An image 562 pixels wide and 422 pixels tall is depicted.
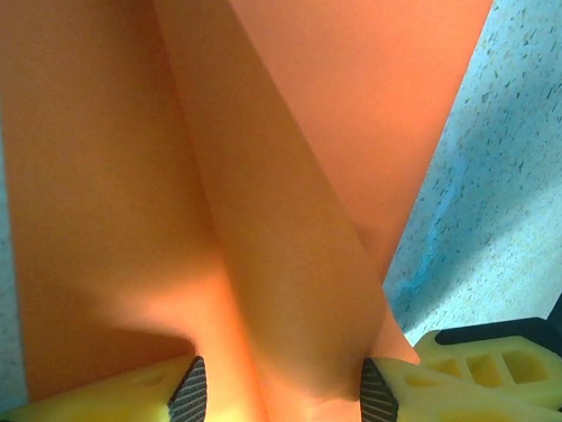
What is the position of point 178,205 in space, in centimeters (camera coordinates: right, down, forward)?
(-1.7, -0.1, 7.2)

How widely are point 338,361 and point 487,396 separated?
3.6 centimetres

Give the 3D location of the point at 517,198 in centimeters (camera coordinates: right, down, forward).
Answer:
(11.5, -0.6, 21.2)

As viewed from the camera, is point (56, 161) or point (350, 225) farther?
point (350, 225)

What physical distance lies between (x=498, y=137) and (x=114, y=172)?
0.468 feet

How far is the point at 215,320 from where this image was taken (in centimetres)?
9.0

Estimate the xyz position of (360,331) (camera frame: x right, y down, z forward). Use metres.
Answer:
(0.018, 0.027, 0.098)

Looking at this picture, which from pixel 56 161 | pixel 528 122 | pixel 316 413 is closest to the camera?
pixel 56 161

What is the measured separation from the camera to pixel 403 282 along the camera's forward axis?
0.510 ft

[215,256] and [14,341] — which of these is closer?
[14,341]

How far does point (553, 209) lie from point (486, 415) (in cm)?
26.2

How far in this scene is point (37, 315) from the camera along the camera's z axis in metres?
0.06

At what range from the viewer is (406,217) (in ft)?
0.43

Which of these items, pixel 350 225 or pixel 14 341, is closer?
pixel 14 341

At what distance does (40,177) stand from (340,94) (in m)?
0.06

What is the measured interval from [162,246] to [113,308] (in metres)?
0.01

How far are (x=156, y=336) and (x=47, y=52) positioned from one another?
0.171ft

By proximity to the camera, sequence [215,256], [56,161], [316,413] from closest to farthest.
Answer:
[56,161] < [215,256] < [316,413]

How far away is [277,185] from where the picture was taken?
7.4cm

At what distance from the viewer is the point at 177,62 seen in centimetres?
6.0

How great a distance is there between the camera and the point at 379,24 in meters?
0.09

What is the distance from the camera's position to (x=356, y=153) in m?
0.10

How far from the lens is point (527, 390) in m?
0.12
